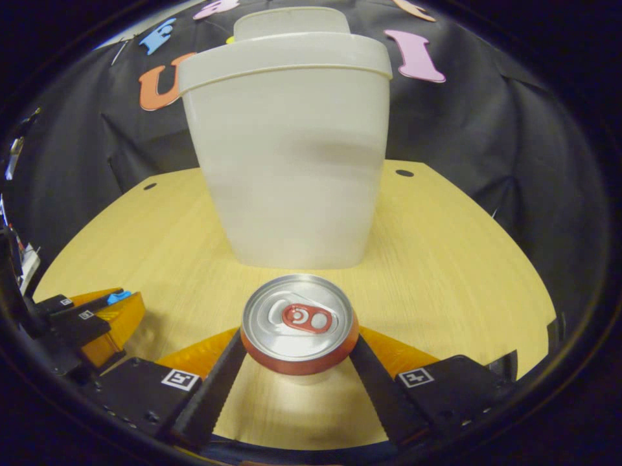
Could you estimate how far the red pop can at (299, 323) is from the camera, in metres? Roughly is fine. 0.10 metres
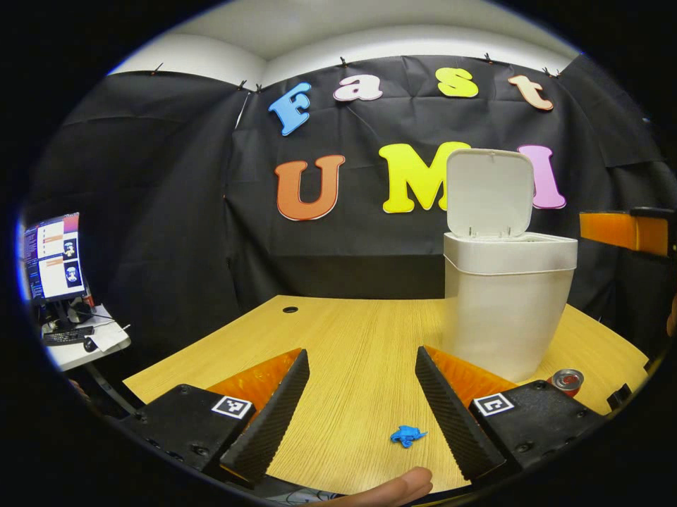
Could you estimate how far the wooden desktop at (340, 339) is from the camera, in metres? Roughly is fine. 0.48 metres
